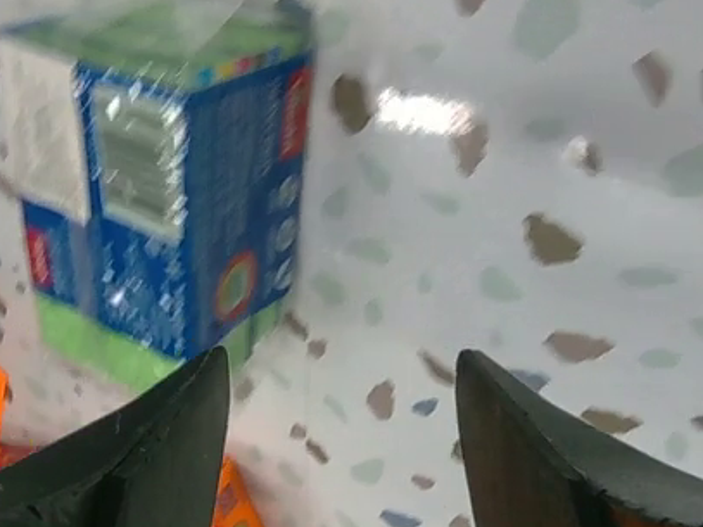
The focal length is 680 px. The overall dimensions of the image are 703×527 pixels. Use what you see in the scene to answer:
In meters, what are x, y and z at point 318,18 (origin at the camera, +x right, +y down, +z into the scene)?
(-0.010, -0.077, 0.216)

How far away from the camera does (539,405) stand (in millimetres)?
108

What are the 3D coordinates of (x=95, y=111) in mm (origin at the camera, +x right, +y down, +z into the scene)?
(-70, -41, 185)

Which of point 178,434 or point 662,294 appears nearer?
point 178,434

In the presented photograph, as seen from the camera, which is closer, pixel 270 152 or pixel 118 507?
pixel 118 507

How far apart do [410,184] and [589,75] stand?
0.215ft

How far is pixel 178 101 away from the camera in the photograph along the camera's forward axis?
0.170m

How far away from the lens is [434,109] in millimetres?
212

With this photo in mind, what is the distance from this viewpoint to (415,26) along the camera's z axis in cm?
20.3

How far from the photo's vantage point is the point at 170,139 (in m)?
0.177

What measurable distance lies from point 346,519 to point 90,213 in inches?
7.62

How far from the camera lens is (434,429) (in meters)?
0.269

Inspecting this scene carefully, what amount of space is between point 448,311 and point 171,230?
0.334 feet

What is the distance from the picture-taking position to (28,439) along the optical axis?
42.9cm

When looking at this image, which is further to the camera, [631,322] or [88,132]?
[631,322]

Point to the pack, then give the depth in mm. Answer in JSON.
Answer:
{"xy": [171, 204], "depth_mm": 187}

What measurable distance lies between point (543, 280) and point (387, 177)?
61 millimetres

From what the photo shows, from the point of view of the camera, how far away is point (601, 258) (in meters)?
0.208
